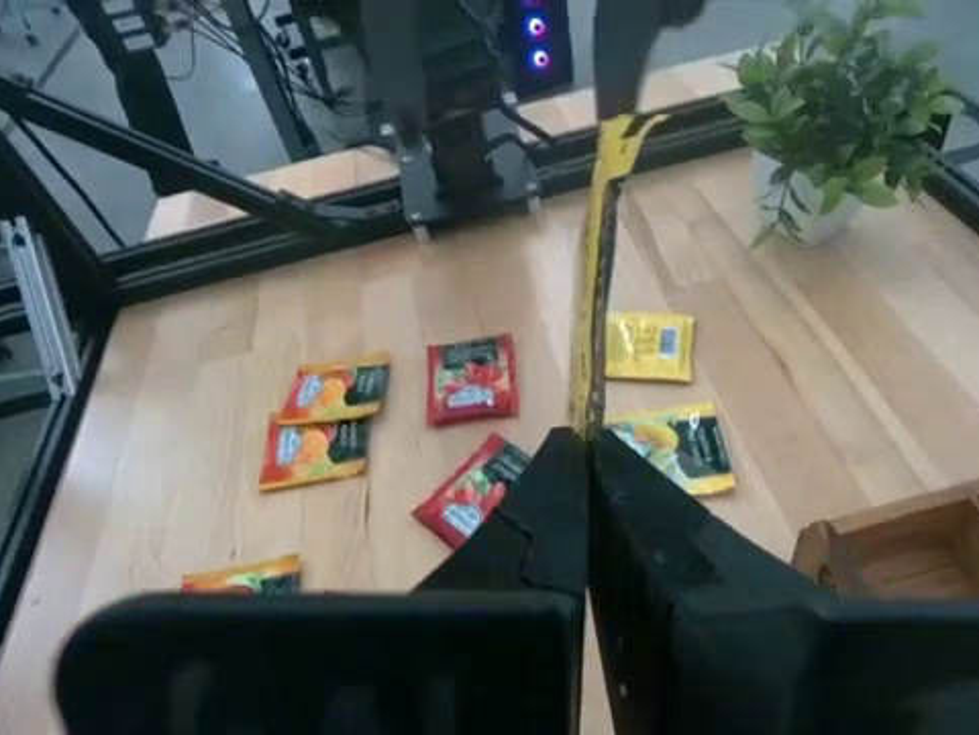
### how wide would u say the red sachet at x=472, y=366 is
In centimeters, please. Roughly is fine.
6 cm

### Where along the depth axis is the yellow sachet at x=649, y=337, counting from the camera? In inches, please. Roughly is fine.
19 in

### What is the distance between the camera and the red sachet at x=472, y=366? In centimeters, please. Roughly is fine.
48 cm

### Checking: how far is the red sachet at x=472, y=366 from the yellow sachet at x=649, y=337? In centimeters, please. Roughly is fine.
13 cm

